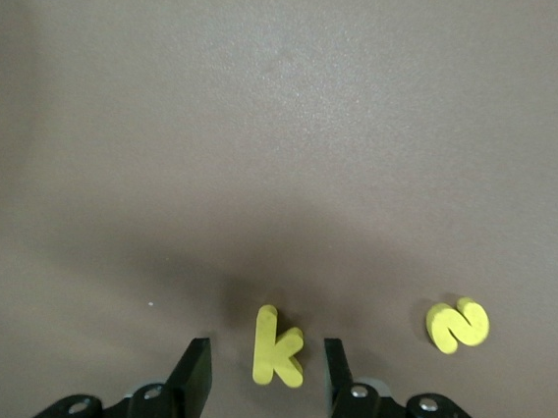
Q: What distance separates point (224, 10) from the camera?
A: 15.6 centimetres
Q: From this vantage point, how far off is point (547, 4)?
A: 15.2 centimetres
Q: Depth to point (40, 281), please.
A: 16.9 centimetres
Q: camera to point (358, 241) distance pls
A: 16.3 centimetres
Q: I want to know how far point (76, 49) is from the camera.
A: 15.9 centimetres
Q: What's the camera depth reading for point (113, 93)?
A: 16.0 centimetres
